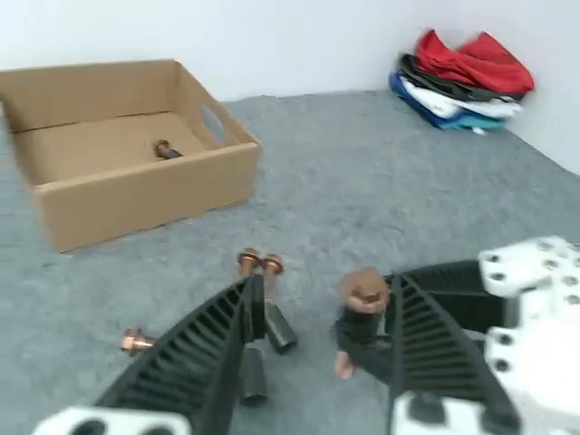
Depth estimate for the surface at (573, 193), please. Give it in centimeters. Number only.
58.7
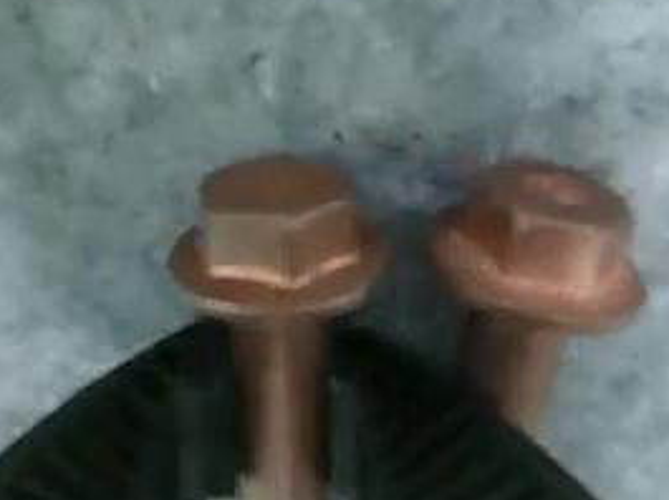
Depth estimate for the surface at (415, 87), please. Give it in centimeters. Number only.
11.1
